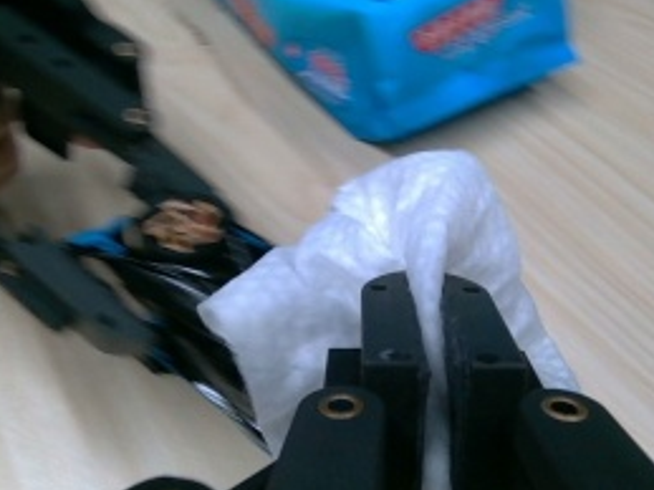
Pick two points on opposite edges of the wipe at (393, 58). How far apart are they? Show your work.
True size ≈ 14.7 cm
Endpoints: (273, 58), (571, 58)
Apparent size = 571 - 273 = 298 px
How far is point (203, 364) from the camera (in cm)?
14.5
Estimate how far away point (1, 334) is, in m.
0.193
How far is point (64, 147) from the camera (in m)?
0.181
